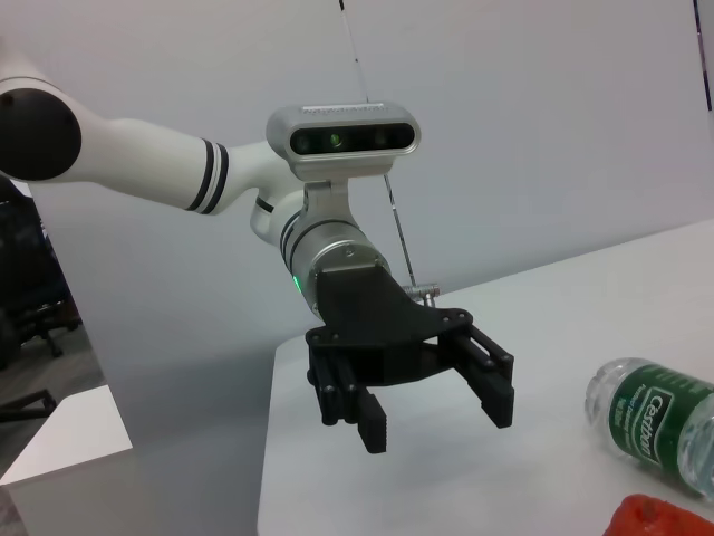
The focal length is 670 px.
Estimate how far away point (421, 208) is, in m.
0.86
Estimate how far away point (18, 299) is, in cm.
338.5
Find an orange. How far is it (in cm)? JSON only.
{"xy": [664, 519], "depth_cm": 29.5}
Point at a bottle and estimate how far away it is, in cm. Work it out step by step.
Location: (658, 419)
Endpoints: (643, 463), (676, 371)
Span in pixels = √((676 - 643)² + (463 - 371)²) = 98 px
Real span ≈ 5.8 cm
Depth = focal length × real span / span in pixels = 670 × 5.8 / 98 = 39.7 cm
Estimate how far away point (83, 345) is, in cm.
378.7
